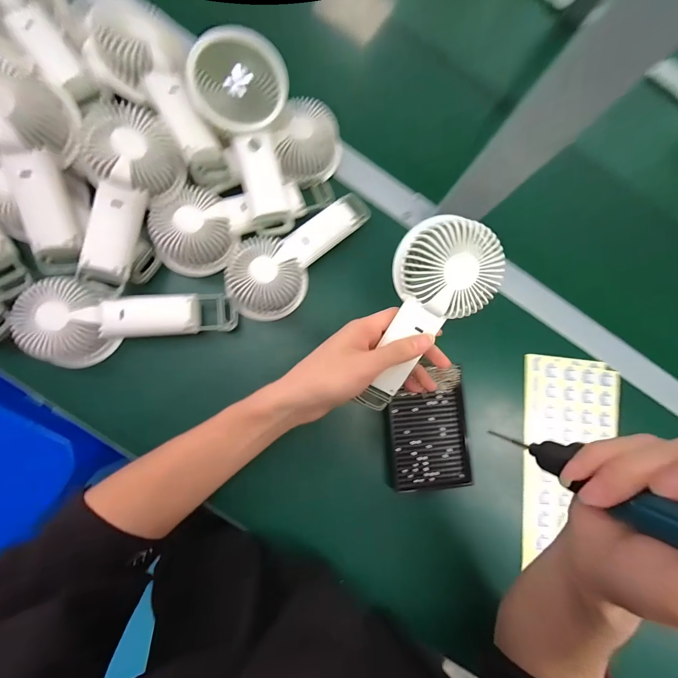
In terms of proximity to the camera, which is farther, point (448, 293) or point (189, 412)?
point (189, 412)

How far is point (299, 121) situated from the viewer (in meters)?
0.328

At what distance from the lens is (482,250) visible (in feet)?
0.789

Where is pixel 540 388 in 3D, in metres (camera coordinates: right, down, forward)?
(0.255, 0.062, 0.384)

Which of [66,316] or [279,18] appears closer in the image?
[66,316]

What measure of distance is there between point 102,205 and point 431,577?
0.526 metres

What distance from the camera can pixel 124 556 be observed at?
228mm

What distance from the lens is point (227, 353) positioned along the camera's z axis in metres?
0.349

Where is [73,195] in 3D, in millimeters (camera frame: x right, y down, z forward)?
(-275, -149, 314)

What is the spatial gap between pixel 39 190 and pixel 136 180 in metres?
0.082

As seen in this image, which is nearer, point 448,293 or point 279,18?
point 448,293

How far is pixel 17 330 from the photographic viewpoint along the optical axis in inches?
11.36

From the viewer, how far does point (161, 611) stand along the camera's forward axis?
12.76 inches

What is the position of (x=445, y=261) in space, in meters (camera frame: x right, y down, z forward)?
(0.085, -0.062, 0.242)

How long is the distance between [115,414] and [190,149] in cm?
28.8

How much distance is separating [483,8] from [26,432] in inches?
57.91

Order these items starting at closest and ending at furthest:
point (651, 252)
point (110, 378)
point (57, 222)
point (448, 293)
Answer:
point (448, 293) → point (57, 222) → point (110, 378) → point (651, 252)

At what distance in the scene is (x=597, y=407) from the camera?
1.288 feet

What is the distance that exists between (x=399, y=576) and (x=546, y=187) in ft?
2.182

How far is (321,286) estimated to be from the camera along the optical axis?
0.361 metres

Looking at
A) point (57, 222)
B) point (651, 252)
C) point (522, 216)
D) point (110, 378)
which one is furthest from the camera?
point (522, 216)

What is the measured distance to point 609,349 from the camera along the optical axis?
41.3cm

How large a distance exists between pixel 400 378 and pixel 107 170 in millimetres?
337
